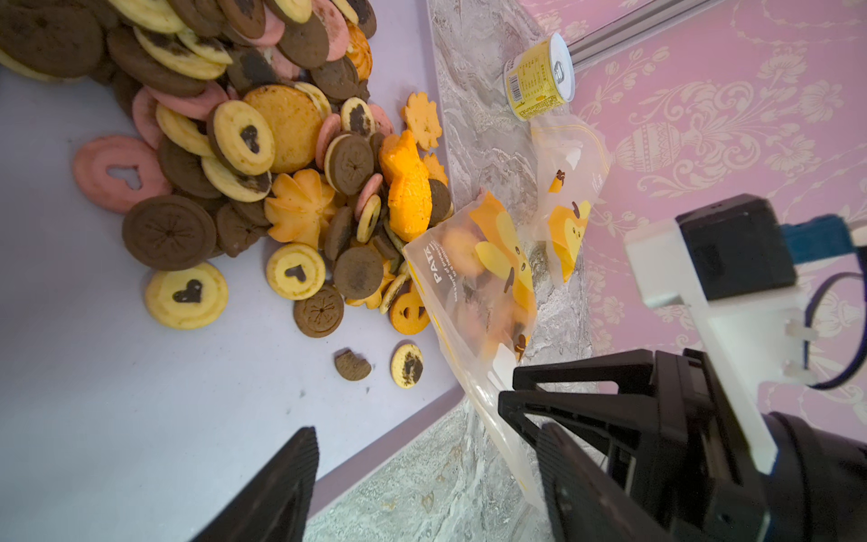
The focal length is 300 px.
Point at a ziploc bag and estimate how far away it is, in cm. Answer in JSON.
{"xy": [573, 156], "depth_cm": 39.1}
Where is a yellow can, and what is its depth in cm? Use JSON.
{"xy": [540, 74], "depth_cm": 35.9}
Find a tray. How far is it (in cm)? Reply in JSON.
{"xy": [146, 414], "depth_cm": 12.8}
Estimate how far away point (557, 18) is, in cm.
53.0
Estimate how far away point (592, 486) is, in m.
0.07
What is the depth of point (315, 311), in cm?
17.9
